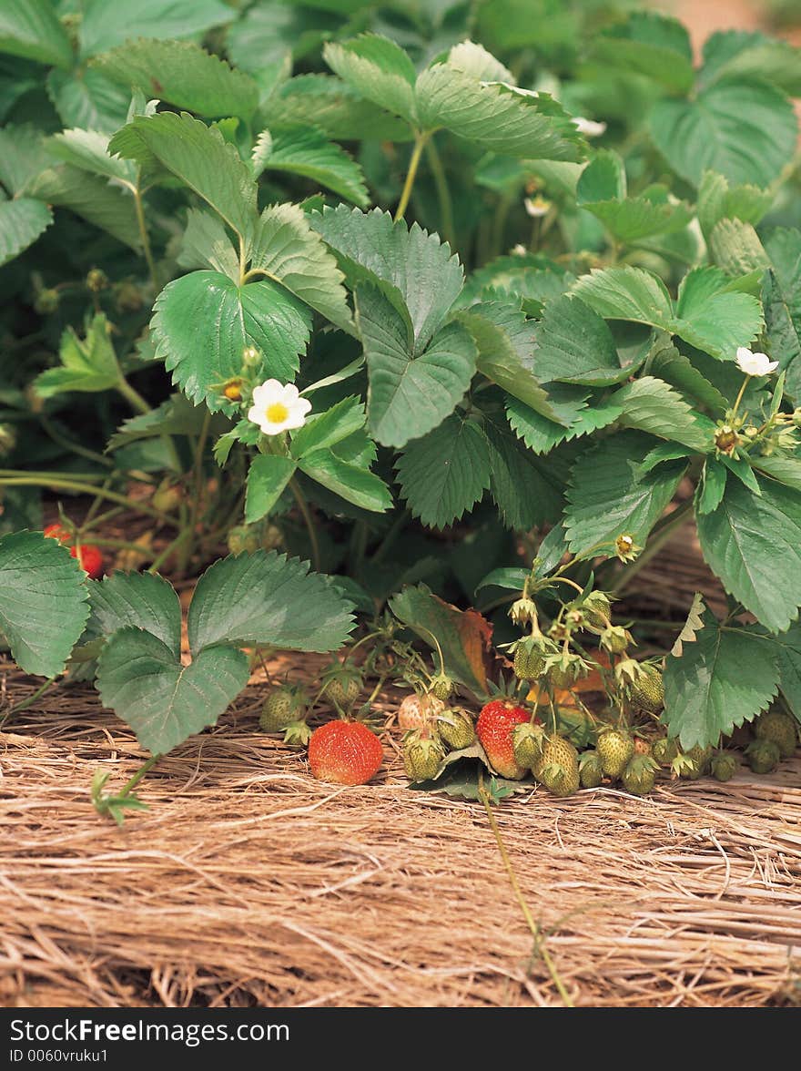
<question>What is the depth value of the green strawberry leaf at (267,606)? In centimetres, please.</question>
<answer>73.3</answer>
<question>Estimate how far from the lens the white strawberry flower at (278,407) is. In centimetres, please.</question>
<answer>68.9</answer>
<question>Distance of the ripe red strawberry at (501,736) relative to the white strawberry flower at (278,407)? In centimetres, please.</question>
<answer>18.7</answer>
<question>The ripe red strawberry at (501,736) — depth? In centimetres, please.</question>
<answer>73.6</answer>
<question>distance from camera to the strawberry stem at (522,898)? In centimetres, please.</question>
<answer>65.7</answer>
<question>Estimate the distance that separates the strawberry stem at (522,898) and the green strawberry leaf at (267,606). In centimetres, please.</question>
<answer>18.0</answer>
